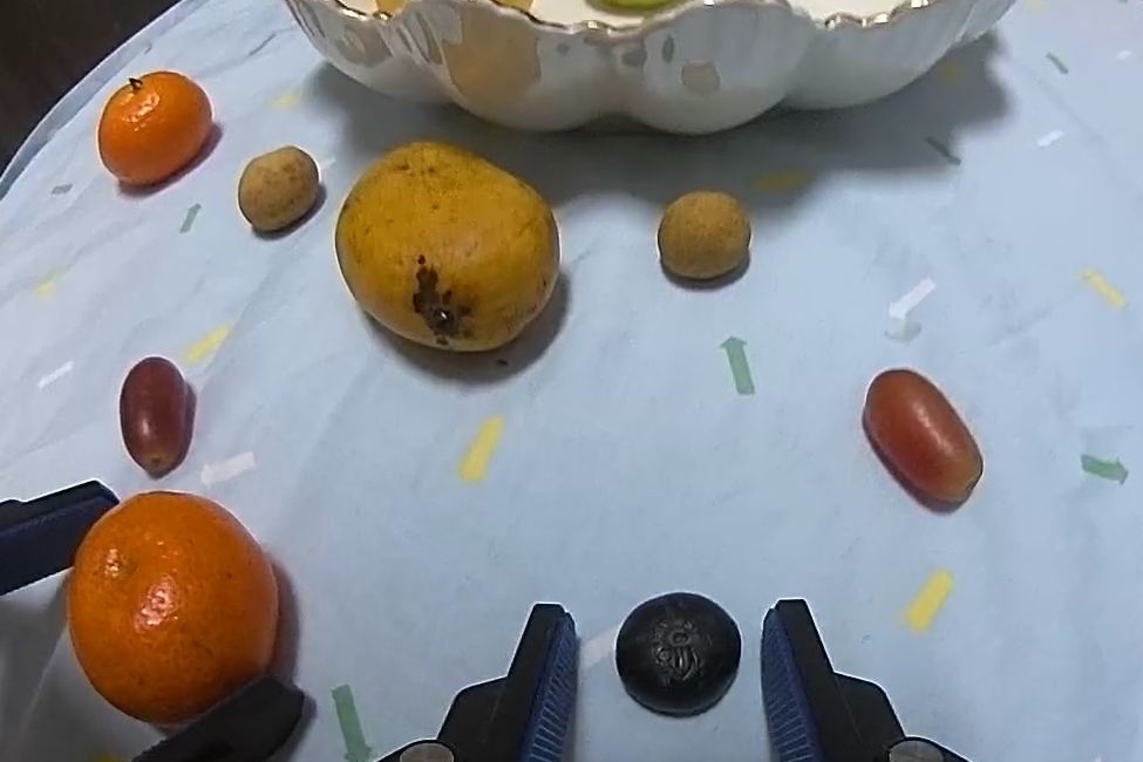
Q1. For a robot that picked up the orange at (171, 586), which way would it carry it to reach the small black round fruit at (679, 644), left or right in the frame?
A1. right

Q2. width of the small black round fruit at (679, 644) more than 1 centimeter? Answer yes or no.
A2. yes

